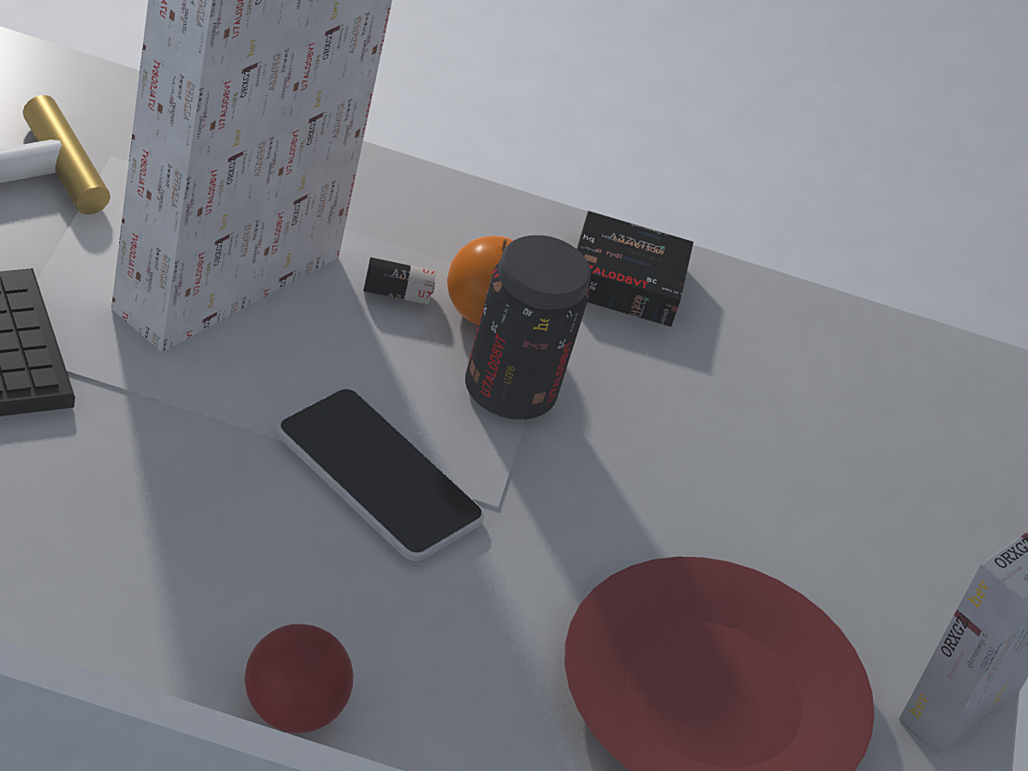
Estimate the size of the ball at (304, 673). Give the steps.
Actual size: about 6.6 cm
Endpoints: (255, 711), (342, 645)
Size in pixels = sqrt((342 - 255)^2 + (711 - 645)^2) = 109 px
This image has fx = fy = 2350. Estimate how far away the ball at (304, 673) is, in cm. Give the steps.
Depth = focal length * actual size / size in pixels = 2350 * 6.6 / 109 = 142.3 cm
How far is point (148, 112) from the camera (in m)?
1.545
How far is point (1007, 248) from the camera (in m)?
3.000
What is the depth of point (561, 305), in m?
1.607
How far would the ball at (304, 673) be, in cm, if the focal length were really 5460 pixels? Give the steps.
Depth = focal length * actual size / size in pixels = 5460 * 6.6 / 109 = 330.6 cm
